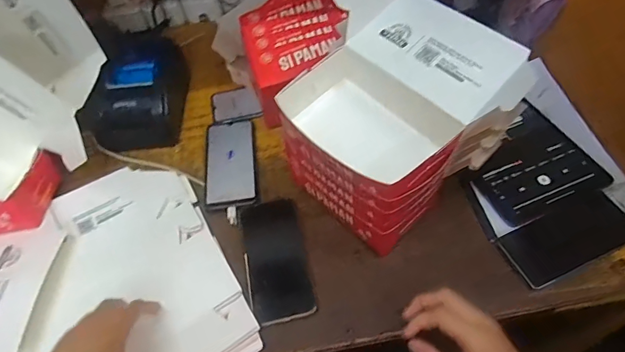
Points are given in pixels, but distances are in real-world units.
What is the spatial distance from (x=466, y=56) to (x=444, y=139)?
0.313 feet

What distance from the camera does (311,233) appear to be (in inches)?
22.85

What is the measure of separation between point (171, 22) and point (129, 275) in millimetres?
575

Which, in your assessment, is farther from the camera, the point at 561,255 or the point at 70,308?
the point at 561,255

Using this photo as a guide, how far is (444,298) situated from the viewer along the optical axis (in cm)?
43.2

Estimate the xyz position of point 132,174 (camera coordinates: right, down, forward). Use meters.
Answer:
(-0.280, -0.003, 0.650)

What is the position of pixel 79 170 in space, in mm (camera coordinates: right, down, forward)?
(-368, -8, 658)

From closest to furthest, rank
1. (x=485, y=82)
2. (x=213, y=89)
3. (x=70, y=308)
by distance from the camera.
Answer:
(x=485, y=82), (x=70, y=308), (x=213, y=89)

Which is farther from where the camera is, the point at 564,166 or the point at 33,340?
the point at 564,166

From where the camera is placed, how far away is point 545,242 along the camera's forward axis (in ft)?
1.956

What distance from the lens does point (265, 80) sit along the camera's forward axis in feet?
1.970

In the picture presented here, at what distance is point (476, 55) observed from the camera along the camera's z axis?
47.0 centimetres

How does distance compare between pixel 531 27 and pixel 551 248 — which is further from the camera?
pixel 531 27

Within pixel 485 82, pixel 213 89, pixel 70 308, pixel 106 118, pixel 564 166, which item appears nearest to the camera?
pixel 485 82

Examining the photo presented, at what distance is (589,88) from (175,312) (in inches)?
27.10

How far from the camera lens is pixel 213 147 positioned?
0.670 meters

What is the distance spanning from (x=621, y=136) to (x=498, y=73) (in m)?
0.328

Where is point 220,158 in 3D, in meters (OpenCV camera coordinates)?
(-0.143, -0.027, 0.652)

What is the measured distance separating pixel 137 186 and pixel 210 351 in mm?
286

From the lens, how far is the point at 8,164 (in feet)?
2.017

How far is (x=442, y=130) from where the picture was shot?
479mm

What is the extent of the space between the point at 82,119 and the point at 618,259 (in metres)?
0.780

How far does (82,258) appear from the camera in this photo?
56.7 centimetres
